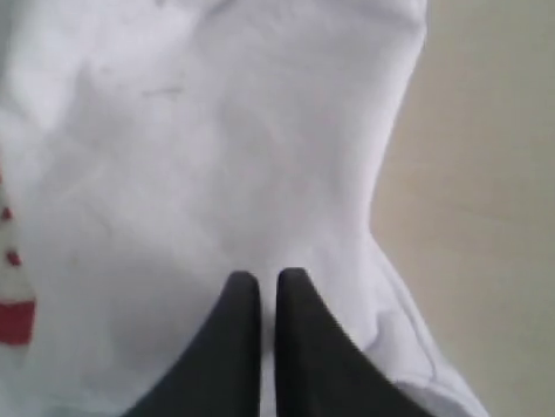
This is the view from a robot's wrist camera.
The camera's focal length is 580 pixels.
distance camera to the folded sleeve at (x=210, y=111) - 0.173 m
the spot at pixel (x=204, y=26) distance from viewpoint - 0.175 m
the spot at pixel (x=397, y=62) depth (from camera) - 0.164 m
the spot at pixel (x=319, y=309) distance from lens - 0.100 m
measured depth of the spot at pixel (x=492, y=72) - 0.173 m
depth at the spot at pixel (x=465, y=337) - 0.174 m
depth reading for the spot at pixel (x=406, y=262) - 0.177 m
depth to the spot at pixel (x=122, y=159) - 0.171 m
